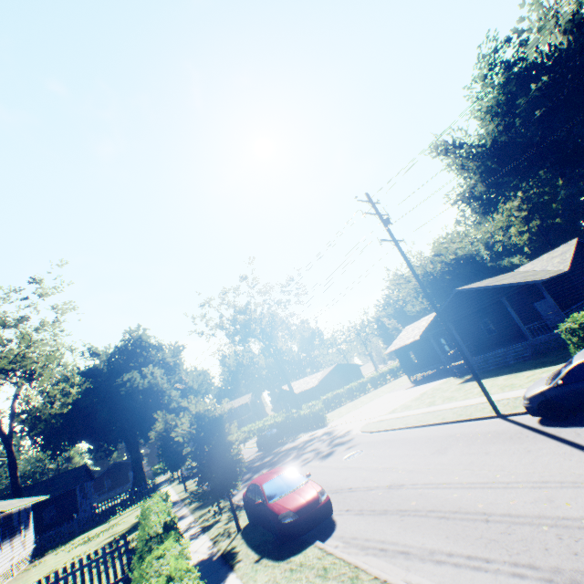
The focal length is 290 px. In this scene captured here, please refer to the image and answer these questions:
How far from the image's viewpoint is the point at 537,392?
383 inches

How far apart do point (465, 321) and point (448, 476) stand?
81.6 feet

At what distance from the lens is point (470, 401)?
15664 mm

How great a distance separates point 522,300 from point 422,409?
14.9m

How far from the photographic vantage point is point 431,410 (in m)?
17.6

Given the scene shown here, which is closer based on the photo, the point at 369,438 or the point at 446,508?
the point at 446,508

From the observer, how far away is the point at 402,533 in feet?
23.1

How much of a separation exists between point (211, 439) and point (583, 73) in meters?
45.7

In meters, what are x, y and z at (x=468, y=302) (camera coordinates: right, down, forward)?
(14.70, 0.87, 24.31)

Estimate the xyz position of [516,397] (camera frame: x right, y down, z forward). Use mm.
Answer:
(10081, 4743, 13141)

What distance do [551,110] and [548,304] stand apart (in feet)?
75.7

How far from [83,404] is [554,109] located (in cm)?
7050

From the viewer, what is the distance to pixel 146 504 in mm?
16922

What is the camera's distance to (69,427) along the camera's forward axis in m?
39.8

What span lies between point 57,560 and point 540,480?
3091 cm

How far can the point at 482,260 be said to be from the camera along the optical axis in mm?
55219

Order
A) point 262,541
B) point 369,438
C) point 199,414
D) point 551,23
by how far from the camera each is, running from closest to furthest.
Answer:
point 262,541
point 199,414
point 369,438
point 551,23

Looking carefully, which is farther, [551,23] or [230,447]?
[551,23]

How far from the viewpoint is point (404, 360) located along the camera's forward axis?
3741cm

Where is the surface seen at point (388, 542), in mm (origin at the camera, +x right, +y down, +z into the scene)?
(2291, 5961, 6949)

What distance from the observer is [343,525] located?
8.66 meters

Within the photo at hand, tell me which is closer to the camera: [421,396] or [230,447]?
[230,447]

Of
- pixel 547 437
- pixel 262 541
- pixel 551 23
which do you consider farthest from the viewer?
pixel 551 23
